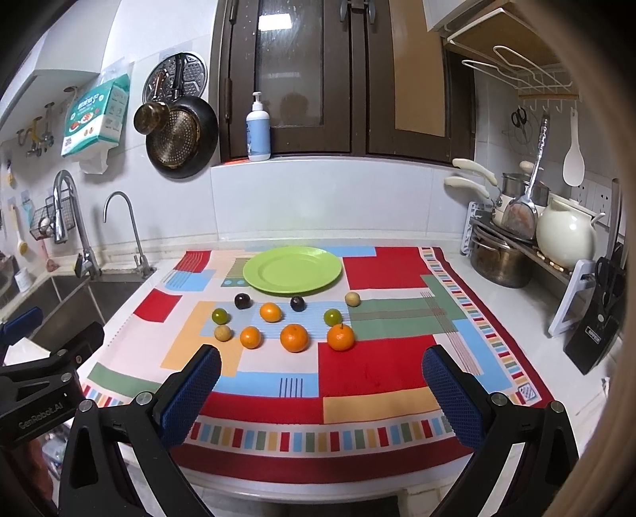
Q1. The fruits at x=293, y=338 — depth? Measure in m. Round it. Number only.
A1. 0.33

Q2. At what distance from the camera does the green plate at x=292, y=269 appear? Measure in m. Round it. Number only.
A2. 0.56

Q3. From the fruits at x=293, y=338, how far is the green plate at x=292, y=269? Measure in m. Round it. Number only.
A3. 0.25

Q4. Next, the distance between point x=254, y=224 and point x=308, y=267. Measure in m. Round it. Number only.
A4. 0.20

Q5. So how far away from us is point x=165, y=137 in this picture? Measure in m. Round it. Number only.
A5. 0.45

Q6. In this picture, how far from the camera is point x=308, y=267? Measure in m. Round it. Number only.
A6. 0.56

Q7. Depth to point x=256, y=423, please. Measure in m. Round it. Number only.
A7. 0.23

